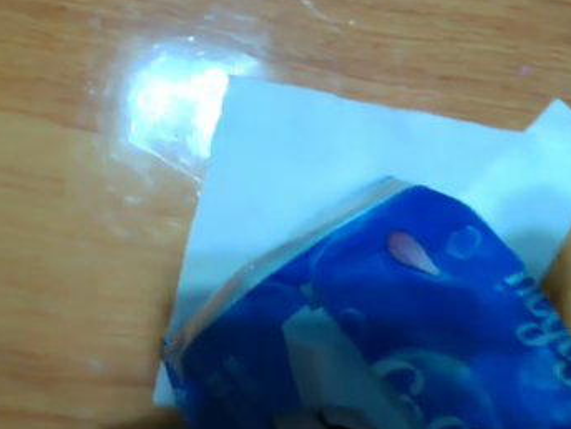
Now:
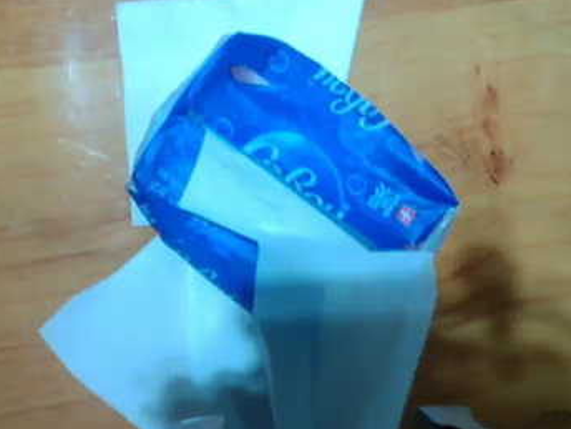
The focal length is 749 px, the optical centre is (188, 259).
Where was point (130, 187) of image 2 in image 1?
[170, 359]
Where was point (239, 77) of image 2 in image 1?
[398, 251]
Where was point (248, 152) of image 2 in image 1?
[379, 372]
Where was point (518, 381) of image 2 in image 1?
out of view
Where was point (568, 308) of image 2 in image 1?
out of view
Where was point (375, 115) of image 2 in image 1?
out of view
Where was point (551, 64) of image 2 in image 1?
out of view
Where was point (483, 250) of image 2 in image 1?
out of view
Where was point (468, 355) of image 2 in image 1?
out of view
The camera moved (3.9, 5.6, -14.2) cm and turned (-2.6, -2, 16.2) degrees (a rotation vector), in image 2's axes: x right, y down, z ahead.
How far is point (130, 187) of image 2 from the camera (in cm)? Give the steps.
Same point in image 1: (170, 359)
Lens distortion: small
Corrected for the turn = (170, 359) rotated by (2.6, 2, -16.2) degrees = (220, 322)
Shift in y = 322 - 187 = 135 px
Pixels from centre = 322 - 259 = 63 px
Depth = (focal length * move down - pixels from centre * move ahead) / shift = (749 * 5.6 - 63 * (-14.2)) / 135 = (4194.4 - (-894.6)) / 135 = 5089 / 135 = 37.7 cm
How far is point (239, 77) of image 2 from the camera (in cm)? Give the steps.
Same point in image 1: (398, 251)
Lens distortion: small
Corrected for the turn = (398, 251) rotated by (2.6, 2, -16.2) degrees = (411, 154)
Shift in x = 411 - 239 = 172 px
Pixels from centre = 411 - 188 = 223 px
Depth = (focal length * move right - pixels from centre * move ahead) / shift = (749 * 3.9 - 223 * (-14.2)) / 172 = (2921.1 - (-3166.6)) / 172 = 6087.7 / 172 = 35.4 cm
